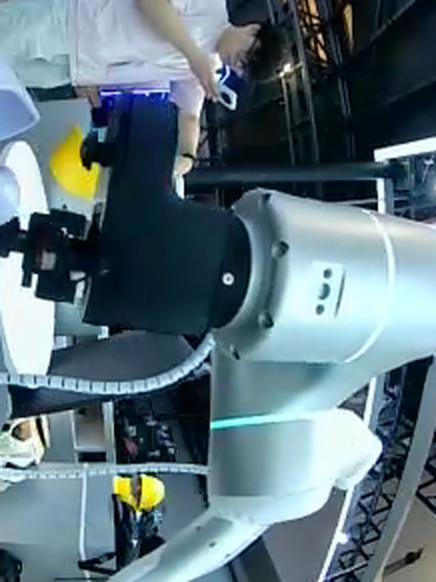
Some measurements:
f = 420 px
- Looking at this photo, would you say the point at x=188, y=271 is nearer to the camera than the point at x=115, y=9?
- yes
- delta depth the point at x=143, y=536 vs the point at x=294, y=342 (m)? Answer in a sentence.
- The depth offset of the point at x=143, y=536 relative to the point at x=294, y=342 is 1.7 m.
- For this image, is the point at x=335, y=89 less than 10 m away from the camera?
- yes
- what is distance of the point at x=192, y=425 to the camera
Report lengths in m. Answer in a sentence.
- The image puts the point at x=192, y=425 at a depth of 6.0 m.
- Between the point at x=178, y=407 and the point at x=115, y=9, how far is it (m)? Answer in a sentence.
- The real-world distance between the point at x=115, y=9 and the point at x=178, y=407 is approximately 5.5 m.
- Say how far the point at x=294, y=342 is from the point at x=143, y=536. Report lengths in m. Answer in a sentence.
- The real-world distance between the point at x=294, y=342 and the point at x=143, y=536 is approximately 2.2 m.
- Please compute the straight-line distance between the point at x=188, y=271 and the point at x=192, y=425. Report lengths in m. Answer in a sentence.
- As the crow flies, the point at x=188, y=271 to the point at x=192, y=425 is 6.1 m.
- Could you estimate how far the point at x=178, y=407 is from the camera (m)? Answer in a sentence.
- The range from the camera to the point at x=178, y=407 is 6.0 m.
